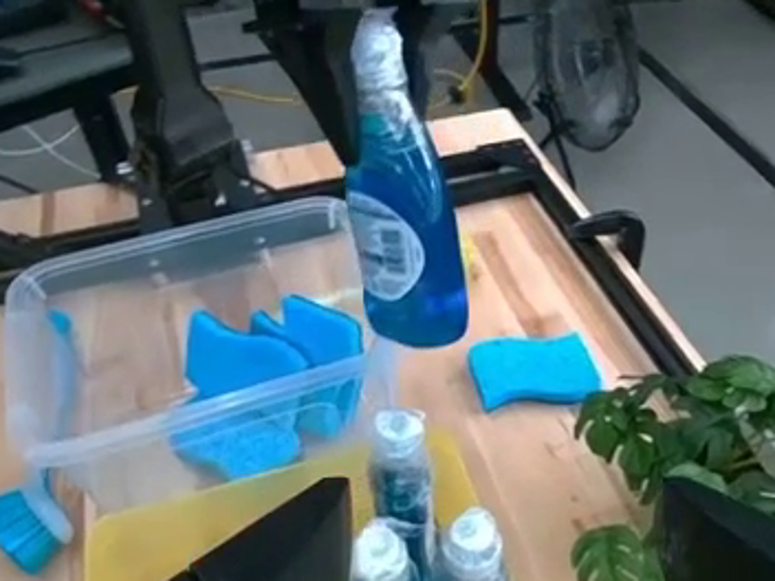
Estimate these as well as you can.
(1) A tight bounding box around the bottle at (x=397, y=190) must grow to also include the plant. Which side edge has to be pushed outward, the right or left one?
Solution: Right.
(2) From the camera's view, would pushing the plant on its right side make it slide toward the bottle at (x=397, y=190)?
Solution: Yes.
